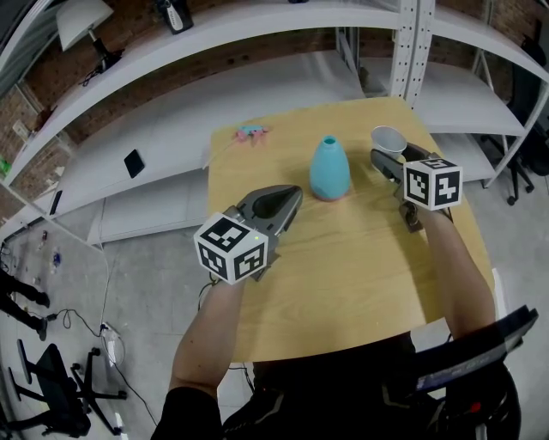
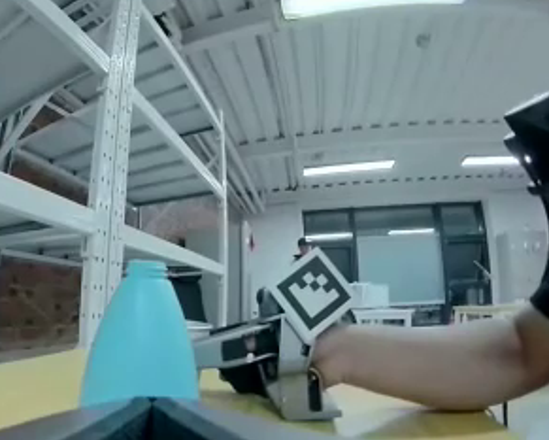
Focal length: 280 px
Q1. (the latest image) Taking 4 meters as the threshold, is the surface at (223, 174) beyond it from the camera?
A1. nope

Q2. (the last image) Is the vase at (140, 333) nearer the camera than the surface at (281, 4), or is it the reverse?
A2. the vase at (140, 333)

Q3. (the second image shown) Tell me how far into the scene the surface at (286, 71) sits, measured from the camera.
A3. 2.60 meters

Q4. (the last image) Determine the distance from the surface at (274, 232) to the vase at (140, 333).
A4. 5.03 meters

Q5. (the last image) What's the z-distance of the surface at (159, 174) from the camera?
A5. 1.22 meters

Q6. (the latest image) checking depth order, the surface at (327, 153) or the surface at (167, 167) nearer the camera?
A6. the surface at (167, 167)

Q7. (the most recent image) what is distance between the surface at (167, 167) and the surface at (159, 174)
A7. 0.08 meters

